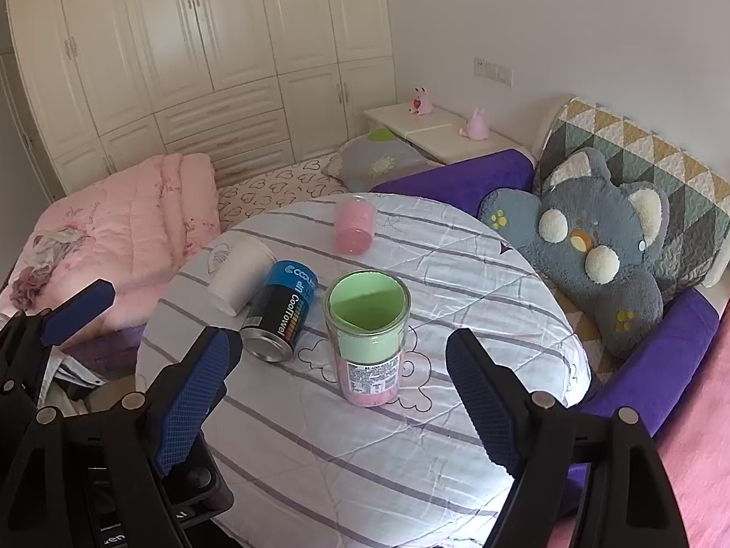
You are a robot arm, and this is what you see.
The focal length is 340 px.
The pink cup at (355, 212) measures 57 millimeters across.
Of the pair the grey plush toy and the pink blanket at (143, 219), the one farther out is the pink blanket.
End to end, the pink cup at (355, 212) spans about 84 millimeters.
